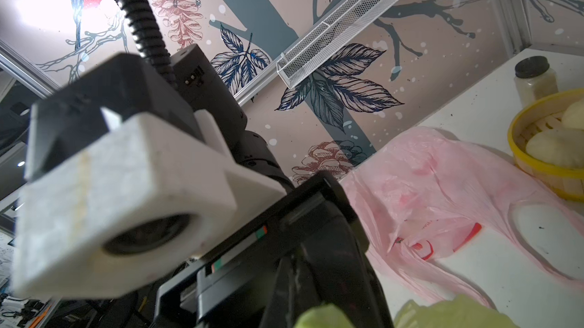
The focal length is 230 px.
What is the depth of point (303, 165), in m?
0.76
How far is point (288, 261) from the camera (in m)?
0.09
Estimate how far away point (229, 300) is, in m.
0.10
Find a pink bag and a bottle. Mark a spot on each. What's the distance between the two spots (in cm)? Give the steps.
Pink bag: at (439, 181), depth ≈ 48.5 cm
Bottle: at (535, 81), depth ≈ 41.3 cm
Offset across the image ≈ 22.0 cm
Depth offset = 48.5 - 41.3 = 7.2 cm
Straight-line distance = sqrt(offset across the image^2 + depth offset^2) = sqrt(22.0^2 + 7.2^2) = 23.1 cm
